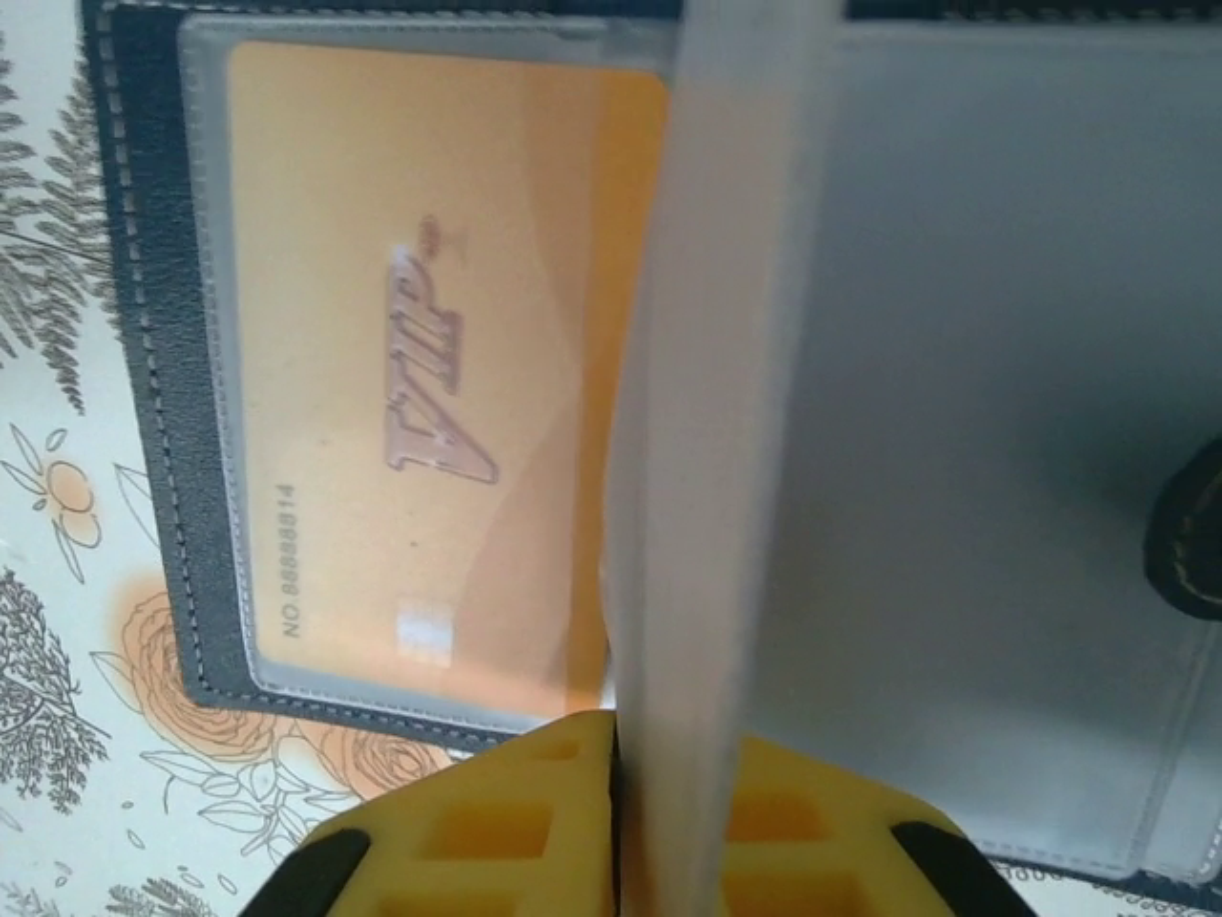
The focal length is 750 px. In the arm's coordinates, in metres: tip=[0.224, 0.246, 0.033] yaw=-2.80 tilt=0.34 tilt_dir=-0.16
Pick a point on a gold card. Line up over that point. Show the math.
Gold card: at (443, 211)
Going straight down, the gripper lands at: (645, 700)
Offset right in the image ≈ -0.025 m
Offset up in the image ≈ 0.064 m
Image right, in the arm's axes = (cos(yaw), sin(yaw)) = (cos(-2.80), sin(-2.80)) = (-0.942, -0.335)
Image up, in the arm's axes = (-sin(yaw), cos(yaw)) = (0.335, -0.942)
Move = offset right × image right + offset up × image up = -0.025 × (-0.942, -0.335) + 0.064 × (0.335, -0.942) = (0.045, -0.052) m
Target = tip + move = (0.224, 0.246) + (0.045, -0.052) = (0.269, 0.194) m
Distance to move = √(0.045² + (-0.052)²) = 0.069 m
Lined up before moving (within 0.02 m)? 0.069 ≥ 0.02, so no
